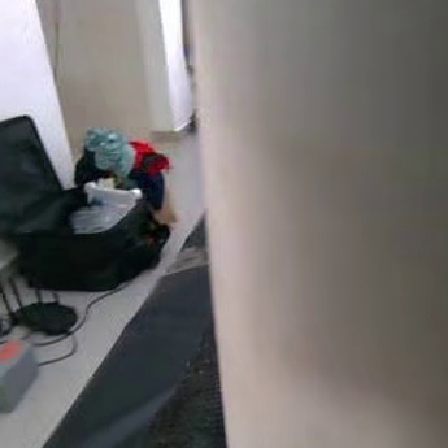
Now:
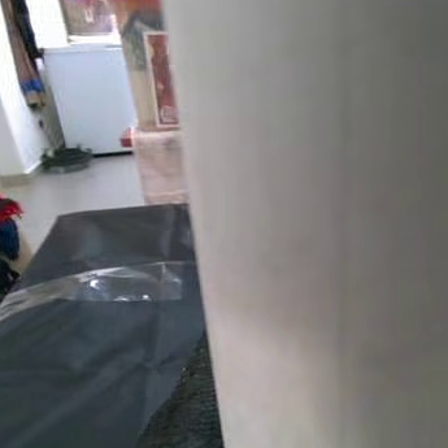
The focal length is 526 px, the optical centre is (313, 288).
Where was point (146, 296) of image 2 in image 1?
hidden
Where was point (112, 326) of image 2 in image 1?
hidden
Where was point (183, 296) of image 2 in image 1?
hidden
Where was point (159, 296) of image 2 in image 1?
hidden
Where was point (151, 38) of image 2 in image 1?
hidden
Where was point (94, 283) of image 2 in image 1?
hidden
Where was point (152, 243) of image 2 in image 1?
hidden
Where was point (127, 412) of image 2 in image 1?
hidden
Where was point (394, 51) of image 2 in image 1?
out of view
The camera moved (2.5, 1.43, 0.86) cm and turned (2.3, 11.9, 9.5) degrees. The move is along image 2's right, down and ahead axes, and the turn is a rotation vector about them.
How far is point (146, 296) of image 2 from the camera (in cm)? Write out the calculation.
In image 1: hidden, so can't triangulate
Estimated depth ≈ 44.5 cm
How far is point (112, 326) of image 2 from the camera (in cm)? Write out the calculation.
In image 1: hidden, so can't triangulate
Estimated depth ≈ 40.6 cm
